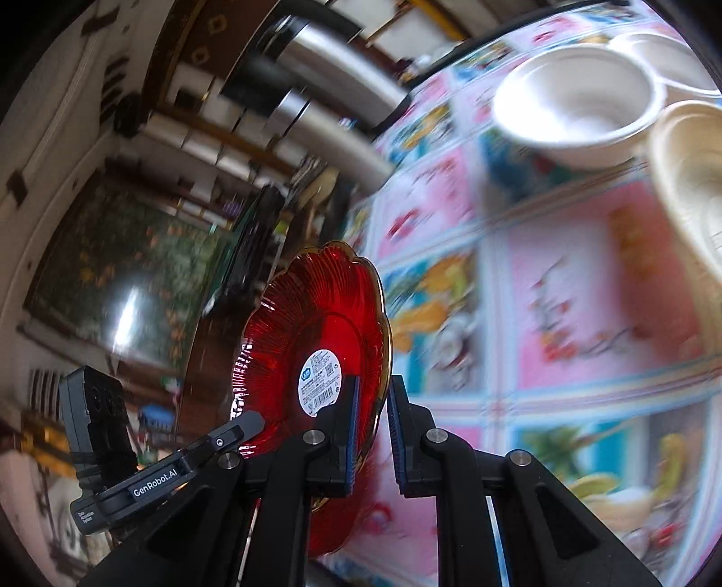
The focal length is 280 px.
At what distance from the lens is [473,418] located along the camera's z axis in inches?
6.39

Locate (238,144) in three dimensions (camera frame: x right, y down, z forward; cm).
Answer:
(-135.8, -173.1, 229.1)

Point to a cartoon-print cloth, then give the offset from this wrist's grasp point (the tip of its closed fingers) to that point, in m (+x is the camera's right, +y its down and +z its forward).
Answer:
(564, 294), offset (0.121, -0.047, 0.012)

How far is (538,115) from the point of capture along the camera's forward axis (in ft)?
0.517

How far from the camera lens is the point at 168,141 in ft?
6.541

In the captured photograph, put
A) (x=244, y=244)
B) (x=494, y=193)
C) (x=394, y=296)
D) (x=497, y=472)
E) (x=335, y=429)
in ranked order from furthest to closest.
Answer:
(x=244, y=244), (x=394, y=296), (x=494, y=193), (x=335, y=429), (x=497, y=472)

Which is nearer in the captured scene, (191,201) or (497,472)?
(497,472)

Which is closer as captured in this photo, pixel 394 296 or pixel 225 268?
pixel 394 296

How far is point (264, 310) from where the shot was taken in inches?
8.02

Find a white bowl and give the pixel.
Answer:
(573, 104)

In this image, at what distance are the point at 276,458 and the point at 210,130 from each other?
10.468 ft

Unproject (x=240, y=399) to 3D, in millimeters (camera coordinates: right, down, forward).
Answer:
(-100, 70, 194)

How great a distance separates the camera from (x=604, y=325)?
0.115 metres

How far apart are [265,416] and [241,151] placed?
10.064 ft

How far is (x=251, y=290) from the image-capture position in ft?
5.222

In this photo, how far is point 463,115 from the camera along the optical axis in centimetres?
27.9

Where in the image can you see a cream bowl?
[691,181]

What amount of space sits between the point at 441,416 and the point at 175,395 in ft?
9.607

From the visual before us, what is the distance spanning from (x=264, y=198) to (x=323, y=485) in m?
1.954

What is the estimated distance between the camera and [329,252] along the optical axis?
0.534 ft
